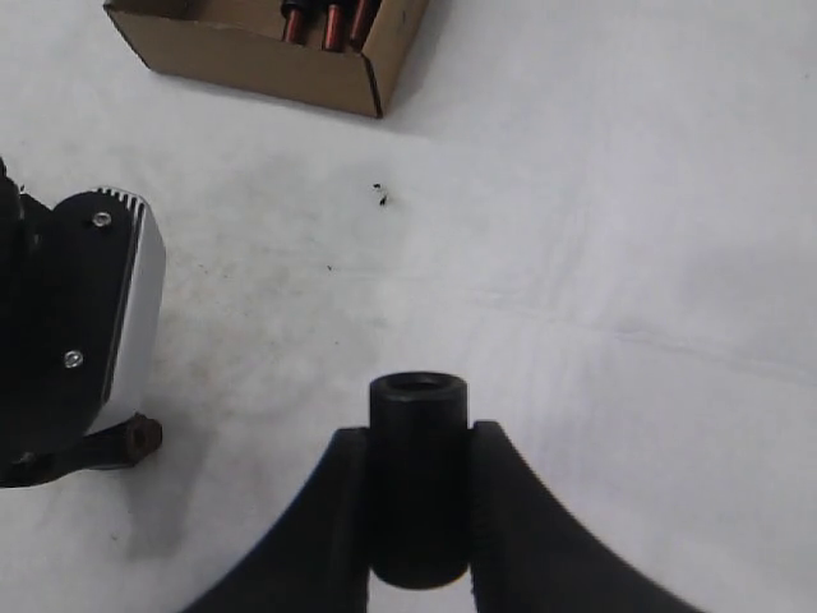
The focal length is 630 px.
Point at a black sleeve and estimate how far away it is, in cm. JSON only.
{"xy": [418, 471], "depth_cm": 10.4}
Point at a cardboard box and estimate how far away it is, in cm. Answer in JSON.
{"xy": [273, 56], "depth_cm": 30.8}
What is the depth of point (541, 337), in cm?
28.5
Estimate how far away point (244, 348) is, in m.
0.298
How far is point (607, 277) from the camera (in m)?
0.291
